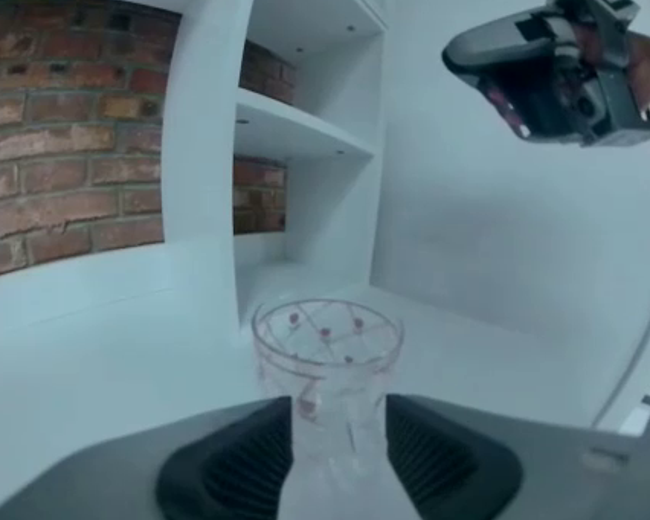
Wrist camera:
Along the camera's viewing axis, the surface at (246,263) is 47.5 centimetres out.
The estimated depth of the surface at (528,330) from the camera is 48.4 centimetres.
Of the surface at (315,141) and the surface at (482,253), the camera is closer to the surface at (315,141).
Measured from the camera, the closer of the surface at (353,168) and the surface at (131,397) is the surface at (131,397).
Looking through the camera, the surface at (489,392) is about 18.8 centimetres away.
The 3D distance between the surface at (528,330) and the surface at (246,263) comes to 74.2 centimetres.
